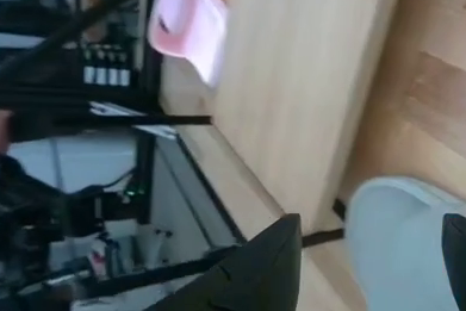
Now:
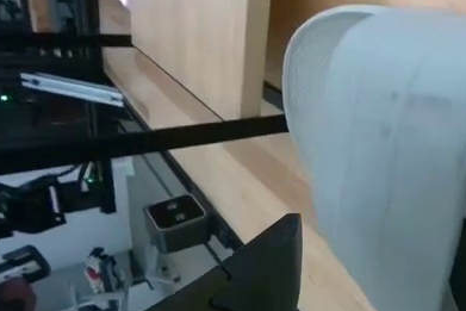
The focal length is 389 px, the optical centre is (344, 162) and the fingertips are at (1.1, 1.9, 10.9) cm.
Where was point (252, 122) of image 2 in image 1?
[322, 234]
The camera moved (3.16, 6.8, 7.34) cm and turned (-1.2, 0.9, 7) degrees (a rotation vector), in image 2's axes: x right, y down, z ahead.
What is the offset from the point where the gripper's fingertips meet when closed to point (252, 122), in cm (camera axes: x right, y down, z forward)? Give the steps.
In image 1: (322, 234)
Lens distortion: small
Without the rotation = (322, 234) rotated by (1.2, -0.9, -7) degrees = (324, 228)
Parallax in y = 228 - 122 = 106 px
Pixels from centre = 228 - 162 = 66 px
Depth = (focal length * move down - pixels from centre * move ahead) / parallax = (389 * 6.8 - 66 * 7.34) / 106 = (2645.2 - 484.44) / 106 = 2160.76 / 106 = 20.4 cm
Right of the camera = (x - centre x) * depth / focal length = (252 - 344) * 20.4 / 389 = -4.8 cm
Down from the camera = (y - centre y) * depth / focal length = (122 - 162) * 20.4 / 389 = -2.1 cm
Offset = (right, down, depth) - fingertips = (-4.8, -2.1, 20.4) - (1.1, 1.9, 10.9) = (-5.9, -4.0, 9.5) cm
Is that point where the fingertips would close? no
